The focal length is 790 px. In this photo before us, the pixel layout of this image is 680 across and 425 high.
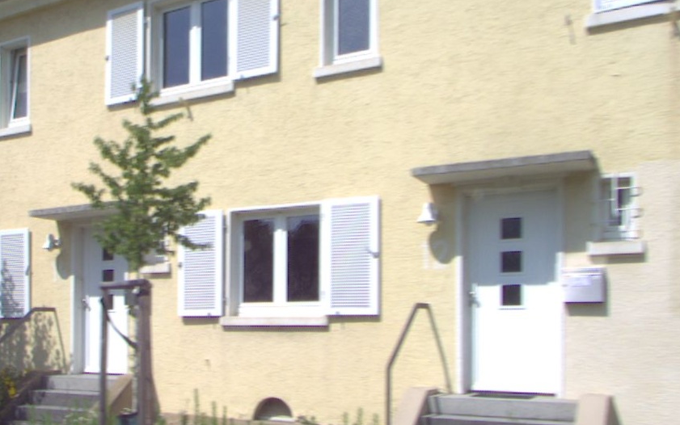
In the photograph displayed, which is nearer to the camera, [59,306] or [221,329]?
[221,329]

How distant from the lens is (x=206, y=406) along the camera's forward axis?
397 inches

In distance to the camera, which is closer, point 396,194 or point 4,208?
point 396,194

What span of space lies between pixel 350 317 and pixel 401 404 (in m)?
1.16

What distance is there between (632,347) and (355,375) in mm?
2861

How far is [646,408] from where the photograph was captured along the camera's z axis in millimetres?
8251

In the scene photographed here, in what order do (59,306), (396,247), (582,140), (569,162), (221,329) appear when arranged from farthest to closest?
(59,306) > (221,329) > (396,247) > (582,140) > (569,162)

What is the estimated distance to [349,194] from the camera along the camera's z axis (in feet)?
31.8

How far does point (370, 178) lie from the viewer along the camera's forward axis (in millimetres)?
9613

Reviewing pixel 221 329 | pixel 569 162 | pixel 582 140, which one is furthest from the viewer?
pixel 221 329

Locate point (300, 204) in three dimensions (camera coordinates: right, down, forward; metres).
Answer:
(-0.51, -0.10, 9.93)

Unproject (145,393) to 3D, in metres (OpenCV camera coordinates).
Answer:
(-1.77, 1.58, 7.02)

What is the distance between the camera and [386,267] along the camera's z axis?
943 cm

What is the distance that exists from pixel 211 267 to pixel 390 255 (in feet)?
7.76

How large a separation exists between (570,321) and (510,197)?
145cm

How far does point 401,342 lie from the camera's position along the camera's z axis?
8302 mm

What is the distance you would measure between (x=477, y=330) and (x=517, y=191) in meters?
1.49

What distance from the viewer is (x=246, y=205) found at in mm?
10214

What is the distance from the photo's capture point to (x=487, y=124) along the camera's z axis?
9.19 metres

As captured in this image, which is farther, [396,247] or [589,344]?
[396,247]

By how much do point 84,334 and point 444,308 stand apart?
17.6ft

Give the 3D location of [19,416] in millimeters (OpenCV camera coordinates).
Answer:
(-4360, 2658, 10096)

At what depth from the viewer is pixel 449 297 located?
911cm
